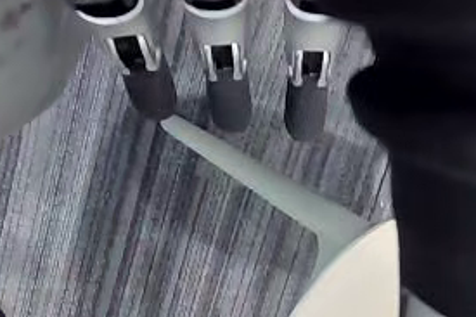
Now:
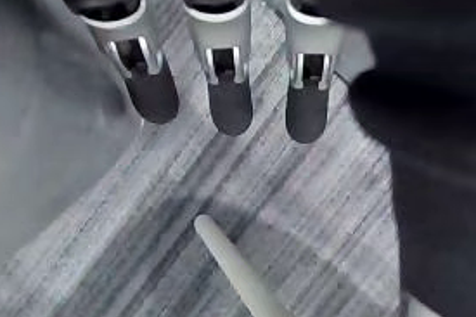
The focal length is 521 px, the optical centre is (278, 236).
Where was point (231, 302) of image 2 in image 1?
[222, 188]
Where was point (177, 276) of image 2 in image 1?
[165, 179]
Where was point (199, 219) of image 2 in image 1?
[165, 120]
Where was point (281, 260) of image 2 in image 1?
[254, 134]
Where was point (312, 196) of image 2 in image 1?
[261, 62]
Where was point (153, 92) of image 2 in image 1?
on the gripper
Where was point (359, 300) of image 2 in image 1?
[339, 147]
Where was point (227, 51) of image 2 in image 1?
on the gripper
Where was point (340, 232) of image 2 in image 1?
hidden
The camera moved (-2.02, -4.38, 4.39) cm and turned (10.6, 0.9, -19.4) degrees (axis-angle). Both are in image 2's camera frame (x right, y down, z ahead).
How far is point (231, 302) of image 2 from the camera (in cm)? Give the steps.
In image 1: (222, 188)
Lens distortion: small
Corrected for the turn = (222, 188) rotated by (-10.6, -0.9, 19.4) degrees = (217, 266)
Shift in y = 266 - 302 = -36 px
Pixels from centre = 266 - 236 = 30 px
Depth = (focal length · move down - pixels from centre · move ahead) / shift = (521 · (-4.38) - 30 · 4.39) / (-36) = (-2281.98 - 131.7) / (-36) = -2413.68 / (-36) = 67.0 cm
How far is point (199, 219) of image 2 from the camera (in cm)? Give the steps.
In image 1: (165, 120)
Lens distortion: small
Corrected for the turn = (165, 120) rotated by (-10.6, -0.9, 19.4) degrees = (188, 185)
Shift in y = 185 - 219 = -34 px
Pixels from centre = 185 - 236 = -51 px
Depth = (focal length · move down - pixels from centre · move ahead) / shift = (521 · (-4.38) - (-51) · 4.39) / (-34) = (-2281.98 - (-223.89)) / (-34) = -2058.09 / (-34) = 60.5 cm
